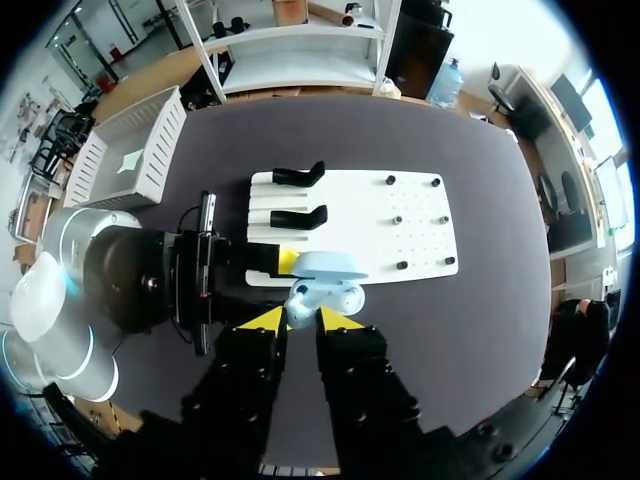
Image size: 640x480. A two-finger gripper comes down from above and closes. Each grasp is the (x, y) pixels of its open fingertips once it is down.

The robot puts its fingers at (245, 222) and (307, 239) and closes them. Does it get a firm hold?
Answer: No

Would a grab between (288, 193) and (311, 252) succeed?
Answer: No

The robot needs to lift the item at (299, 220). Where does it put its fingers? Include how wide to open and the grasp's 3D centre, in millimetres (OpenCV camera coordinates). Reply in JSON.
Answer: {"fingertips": [[299, 206], [299, 239]], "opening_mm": 43, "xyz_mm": [-10, -14, 264]}

